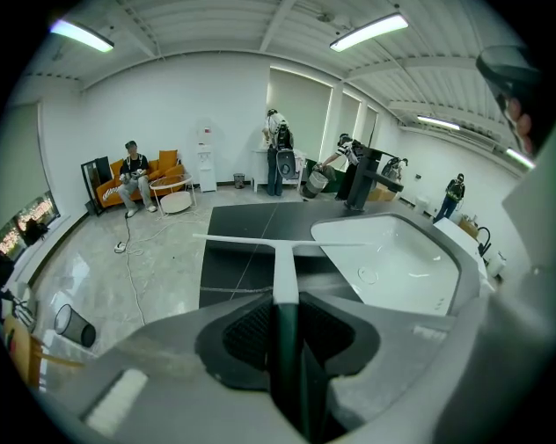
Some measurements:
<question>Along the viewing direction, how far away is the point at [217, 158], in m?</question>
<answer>2.280 metres.</answer>
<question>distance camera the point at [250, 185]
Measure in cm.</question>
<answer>274.4 centimetres.</answer>
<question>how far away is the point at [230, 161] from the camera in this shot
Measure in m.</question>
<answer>2.384 metres.</answer>
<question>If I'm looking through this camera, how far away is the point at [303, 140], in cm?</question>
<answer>265.6 centimetres.</answer>
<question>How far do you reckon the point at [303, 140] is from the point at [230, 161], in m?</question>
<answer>1.637 metres.</answer>
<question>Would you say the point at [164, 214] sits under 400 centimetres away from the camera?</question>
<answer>Yes.</answer>
